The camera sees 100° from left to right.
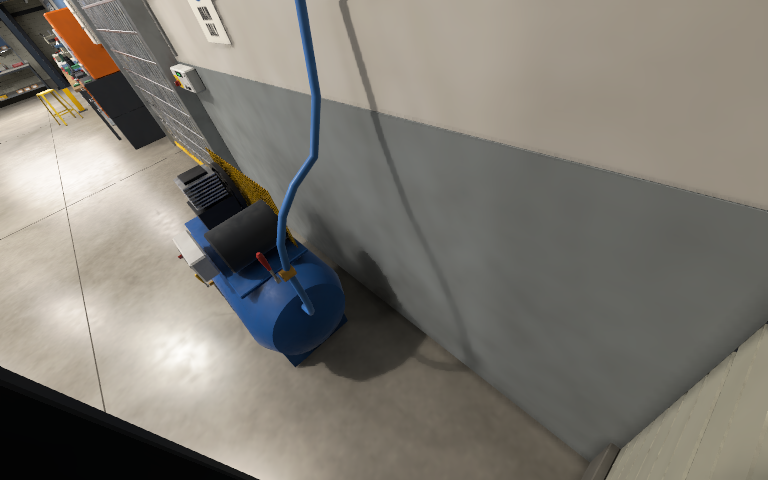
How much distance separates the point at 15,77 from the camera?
10.24 meters

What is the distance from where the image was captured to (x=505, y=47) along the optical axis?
58.9 centimetres

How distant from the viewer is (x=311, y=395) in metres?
1.73

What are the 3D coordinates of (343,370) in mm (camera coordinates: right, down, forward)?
(-224, 723, 1793)

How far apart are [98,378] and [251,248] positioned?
1.66 metres

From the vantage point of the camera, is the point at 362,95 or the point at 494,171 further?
the point at 362,95

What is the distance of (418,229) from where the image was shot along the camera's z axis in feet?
3.96

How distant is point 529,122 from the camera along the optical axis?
25.22 inches

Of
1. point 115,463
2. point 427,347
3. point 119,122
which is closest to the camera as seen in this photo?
point 115,463

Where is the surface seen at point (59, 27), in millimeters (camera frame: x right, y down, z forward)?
(-3996, -2617, 3989)

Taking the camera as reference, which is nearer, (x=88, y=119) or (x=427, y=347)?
(x=427, y=347)

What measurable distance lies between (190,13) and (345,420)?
2152 millimetres

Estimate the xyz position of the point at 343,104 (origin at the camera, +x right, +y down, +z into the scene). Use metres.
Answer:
(-0.135, -0.451, 1.077)

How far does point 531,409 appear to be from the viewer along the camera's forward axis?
55.74 inches

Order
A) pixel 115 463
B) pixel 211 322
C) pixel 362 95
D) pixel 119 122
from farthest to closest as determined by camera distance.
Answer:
pixel 119 122 → pixel 211 322 → pixel 362 95 → pixel 115 463

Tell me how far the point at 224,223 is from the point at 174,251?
190.9cm

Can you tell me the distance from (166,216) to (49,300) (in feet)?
3.74

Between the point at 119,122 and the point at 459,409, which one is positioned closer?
the point at 459,409

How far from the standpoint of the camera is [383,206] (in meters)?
1.30

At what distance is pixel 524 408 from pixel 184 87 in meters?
2.84

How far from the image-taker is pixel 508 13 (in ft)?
1.81

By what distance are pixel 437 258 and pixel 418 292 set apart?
0.39 metres

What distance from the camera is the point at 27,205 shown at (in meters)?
4.31
